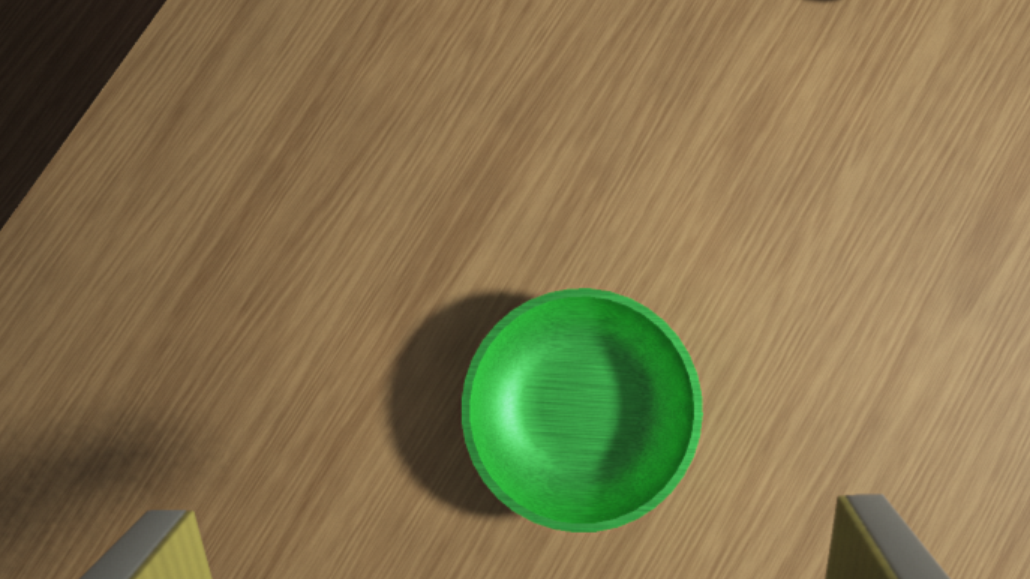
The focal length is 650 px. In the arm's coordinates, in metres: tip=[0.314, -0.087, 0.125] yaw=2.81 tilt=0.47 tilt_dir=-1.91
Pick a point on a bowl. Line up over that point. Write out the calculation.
Bowl: at (582, 410)
Going straight down, the gripper lands at: (548, 450)
Gap right in the picture ~ 0.013 m
Gap up in the picture ~ 0.015 m
Picture right, in the arm's axes = (cos(yaw), sin(yaw)) = (cos(2.81), sin(2.81)) = (-0.946, 0.326)
Picture up, in the arm's axes = (-sin(yaw), cos(yaw)) = (-0.326, -0.946)
Move = gap right * picture right + gap up * picture up = 0.013 * (-0.946, 0.326) + 0.015 * (-0.326, -0.946) = (-0.017, -0.010) m
Goal = tip + move = (0.314, -0.087) + (-0.017, -0.010) = (0.297, -0.097) m
Length of the move = sqrt((-0.017)**2 + (-0.010)**2) = 0.01972 m
Lined up before moving (within 0.02 m)? 0.01972 < 0.02, so yes
